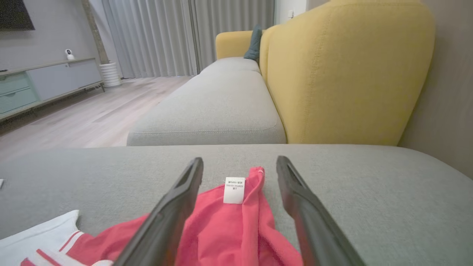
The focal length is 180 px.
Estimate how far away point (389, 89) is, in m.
0.432
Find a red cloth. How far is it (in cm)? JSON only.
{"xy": [229, 229], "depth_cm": 20.0}
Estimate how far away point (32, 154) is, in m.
0.455
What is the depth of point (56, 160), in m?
0.409
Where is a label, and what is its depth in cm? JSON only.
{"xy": [234, 190], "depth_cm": 23.0}
